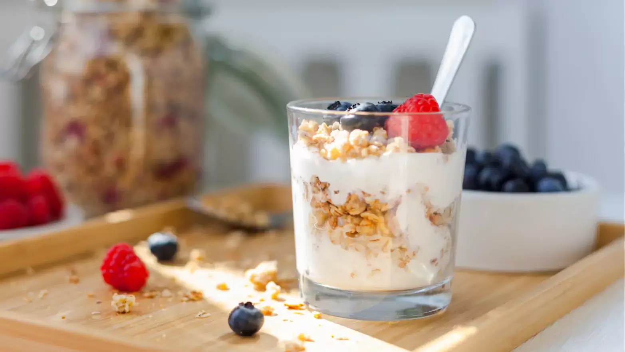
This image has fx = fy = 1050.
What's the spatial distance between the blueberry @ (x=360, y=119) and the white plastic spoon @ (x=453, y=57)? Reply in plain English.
In the real scene, the blueberry @ (x=360, y=119) and the white plastic spoon @ (x=453, y=57) are separated by 7.4 centimetres, point to point.
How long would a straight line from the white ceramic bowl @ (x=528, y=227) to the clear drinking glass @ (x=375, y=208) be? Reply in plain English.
The real-world distance between the white ceramic bowl @ (x=528, y=227) and the clear drinking glass @ (x=375, y=208) is approximately 12.8 centimetres.
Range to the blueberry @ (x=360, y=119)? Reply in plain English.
Measured from the camera, the blueberry @ (x=360, y=119) is 43.8 centimetres away.
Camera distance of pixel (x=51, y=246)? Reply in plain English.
The estimated depth of pixel (x=51, y=246) from the camera is 55.7 centimetres.
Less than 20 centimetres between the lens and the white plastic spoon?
No.
